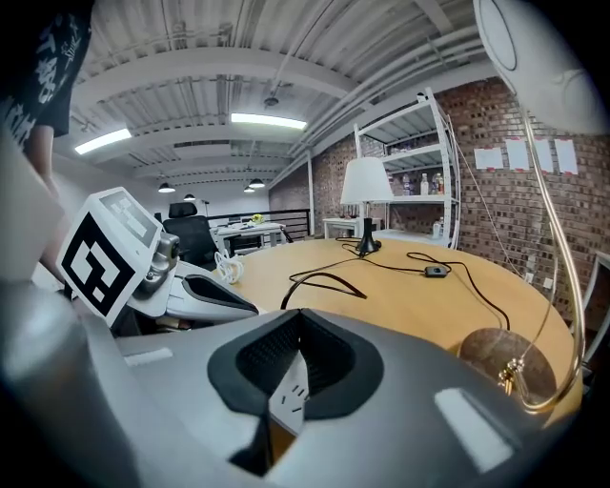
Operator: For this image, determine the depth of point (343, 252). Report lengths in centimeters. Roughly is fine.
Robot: ~55 centimeters
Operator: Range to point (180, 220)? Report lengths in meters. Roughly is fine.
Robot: ~1.19 meters
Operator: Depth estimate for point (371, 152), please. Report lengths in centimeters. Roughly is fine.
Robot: ~176 centimeters
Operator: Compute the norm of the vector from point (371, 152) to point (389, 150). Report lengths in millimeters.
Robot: ~307 millimeters
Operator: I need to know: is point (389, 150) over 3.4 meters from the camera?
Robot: No
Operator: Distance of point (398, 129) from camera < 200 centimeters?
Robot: Yes
